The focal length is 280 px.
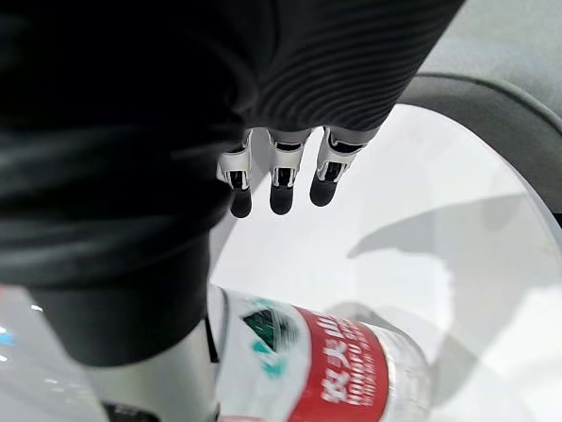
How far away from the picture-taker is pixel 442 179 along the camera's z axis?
234mm

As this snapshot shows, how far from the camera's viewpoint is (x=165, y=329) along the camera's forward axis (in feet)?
0.194

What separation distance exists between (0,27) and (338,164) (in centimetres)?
12.6

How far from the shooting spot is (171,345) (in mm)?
61

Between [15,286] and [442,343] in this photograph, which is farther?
[442,343]

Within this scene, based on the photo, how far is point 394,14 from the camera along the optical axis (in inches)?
2.08

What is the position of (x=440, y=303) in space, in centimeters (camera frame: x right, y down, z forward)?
(11.0, 6.4, 20.0)

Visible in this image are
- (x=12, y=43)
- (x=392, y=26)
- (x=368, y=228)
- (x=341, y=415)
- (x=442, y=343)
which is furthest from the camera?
(x=368, y=228)

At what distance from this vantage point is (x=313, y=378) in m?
0.119

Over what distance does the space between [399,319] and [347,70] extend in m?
0.204

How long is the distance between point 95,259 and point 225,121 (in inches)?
1.34

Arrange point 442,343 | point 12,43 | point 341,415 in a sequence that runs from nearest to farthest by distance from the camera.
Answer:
point 12,43 → point 341,415 → point 442,343

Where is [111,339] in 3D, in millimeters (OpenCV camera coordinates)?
(-34, 26, 55)

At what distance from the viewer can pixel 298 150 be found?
130 millimetres

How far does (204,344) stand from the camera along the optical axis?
0.074 meters

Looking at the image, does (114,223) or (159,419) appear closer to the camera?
(114,223)

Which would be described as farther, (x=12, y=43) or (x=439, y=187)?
(x=439, y=187)

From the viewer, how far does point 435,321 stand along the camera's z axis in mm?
197

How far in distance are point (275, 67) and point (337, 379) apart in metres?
0.128

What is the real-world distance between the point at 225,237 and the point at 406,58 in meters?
0.480

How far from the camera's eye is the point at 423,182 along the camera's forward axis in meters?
0.246

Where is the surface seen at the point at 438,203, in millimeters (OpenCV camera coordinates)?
(123, -6, 230)
